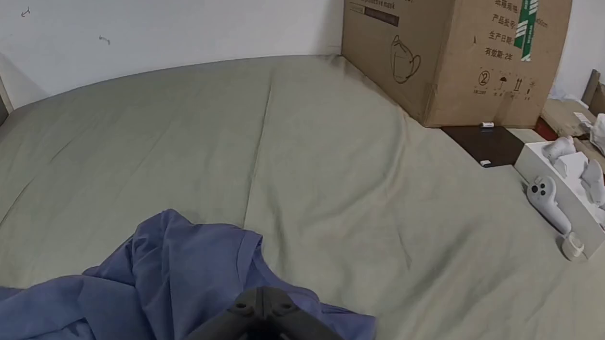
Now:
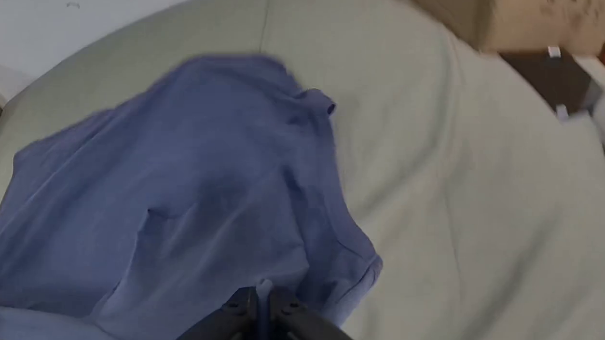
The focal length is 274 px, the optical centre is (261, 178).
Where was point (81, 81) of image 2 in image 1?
[102, 107]
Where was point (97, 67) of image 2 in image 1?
[118, 99]
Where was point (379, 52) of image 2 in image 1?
[350, 121]
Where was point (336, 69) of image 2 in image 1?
[318, 129]
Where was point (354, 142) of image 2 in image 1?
[329, 173]
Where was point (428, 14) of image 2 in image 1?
[390, 98]
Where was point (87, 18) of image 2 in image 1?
[110, 55]
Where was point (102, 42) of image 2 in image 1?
[119, 80]
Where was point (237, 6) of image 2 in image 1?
[243, 75]
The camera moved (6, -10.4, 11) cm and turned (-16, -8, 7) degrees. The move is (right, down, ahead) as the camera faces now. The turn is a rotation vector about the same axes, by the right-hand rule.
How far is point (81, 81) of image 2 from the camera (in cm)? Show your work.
In image 1: (102, 107)
Lens distortion: too large to triangulate
Depth ~ 59.3 cm
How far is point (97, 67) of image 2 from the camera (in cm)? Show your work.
In image 1: (118, 99)
Lens distortion: too large to triangulate
Depth ~ 61.2 cm
